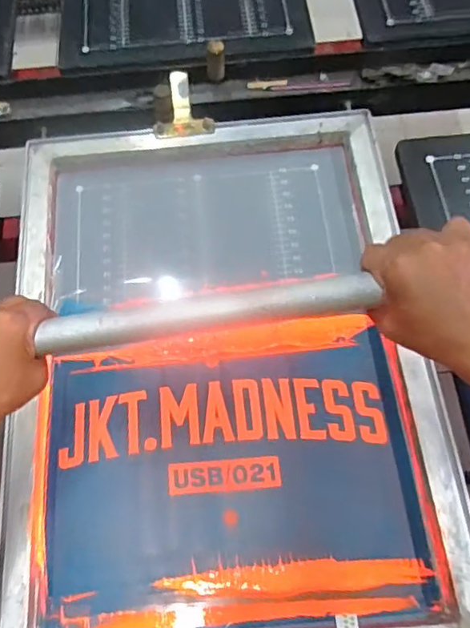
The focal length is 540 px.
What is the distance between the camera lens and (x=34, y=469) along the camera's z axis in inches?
21.22

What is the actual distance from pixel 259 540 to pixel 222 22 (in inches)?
29.97

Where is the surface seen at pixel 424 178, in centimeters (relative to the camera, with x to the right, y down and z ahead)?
(24.7, -17.3, 75.7)

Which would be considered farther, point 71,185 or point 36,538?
point 71,185

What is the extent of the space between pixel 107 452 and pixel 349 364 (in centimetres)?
28.9

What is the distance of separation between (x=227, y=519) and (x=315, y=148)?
19.92 inches

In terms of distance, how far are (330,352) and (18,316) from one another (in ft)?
1.175

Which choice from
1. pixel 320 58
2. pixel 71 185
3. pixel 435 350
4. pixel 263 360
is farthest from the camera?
pixel 320 58

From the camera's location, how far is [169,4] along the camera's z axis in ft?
2.980

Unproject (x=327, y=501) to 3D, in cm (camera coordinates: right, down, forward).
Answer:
(9.6, 19.9, 55.8)

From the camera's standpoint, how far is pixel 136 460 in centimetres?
56.9

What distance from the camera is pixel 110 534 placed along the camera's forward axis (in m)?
0.531

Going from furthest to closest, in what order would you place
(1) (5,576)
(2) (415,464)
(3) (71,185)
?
(3) (71,185) → (2) (415,464) → (1) (5,576)

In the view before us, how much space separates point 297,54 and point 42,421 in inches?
25.40

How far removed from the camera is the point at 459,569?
499 mm

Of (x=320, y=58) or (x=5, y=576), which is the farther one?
(x=320, y=58)

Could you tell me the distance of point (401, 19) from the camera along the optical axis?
896 mm

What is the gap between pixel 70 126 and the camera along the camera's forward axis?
792 mm

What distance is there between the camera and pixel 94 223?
717 mm

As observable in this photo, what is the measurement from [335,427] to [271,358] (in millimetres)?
105

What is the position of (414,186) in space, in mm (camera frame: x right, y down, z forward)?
(234, -163, 756)

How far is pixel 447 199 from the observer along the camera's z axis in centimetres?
73.9
